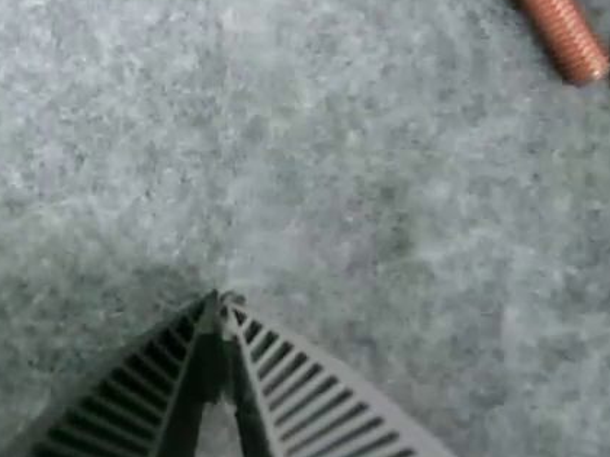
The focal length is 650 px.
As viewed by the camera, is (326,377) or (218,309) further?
(218,309)

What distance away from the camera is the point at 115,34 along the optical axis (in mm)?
134

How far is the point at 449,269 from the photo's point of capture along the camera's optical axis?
0.449 ft

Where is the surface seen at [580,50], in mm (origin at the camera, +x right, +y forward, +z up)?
(55, 135, 36)

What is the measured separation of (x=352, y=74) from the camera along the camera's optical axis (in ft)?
0.45

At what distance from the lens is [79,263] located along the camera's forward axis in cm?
13.2

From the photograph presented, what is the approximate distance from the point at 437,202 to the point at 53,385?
0.09m

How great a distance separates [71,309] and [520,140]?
0.10 metres

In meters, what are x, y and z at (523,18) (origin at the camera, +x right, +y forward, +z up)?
(0.046, 0.141, 0.044)

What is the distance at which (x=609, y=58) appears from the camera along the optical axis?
0.14 meters

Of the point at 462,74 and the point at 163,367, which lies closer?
the point at 163,367

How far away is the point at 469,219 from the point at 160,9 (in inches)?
3.07

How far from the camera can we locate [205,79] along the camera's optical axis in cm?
13.5

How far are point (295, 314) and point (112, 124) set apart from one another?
0.06 m

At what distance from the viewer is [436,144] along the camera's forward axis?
0.14 meters

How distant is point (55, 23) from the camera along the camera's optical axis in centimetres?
13.3

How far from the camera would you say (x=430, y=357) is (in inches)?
5.34

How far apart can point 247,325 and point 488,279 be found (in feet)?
0.17

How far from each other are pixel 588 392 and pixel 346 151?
6.9 centimetres

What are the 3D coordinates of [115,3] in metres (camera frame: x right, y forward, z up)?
(-0.040, 0.134, 0.047)
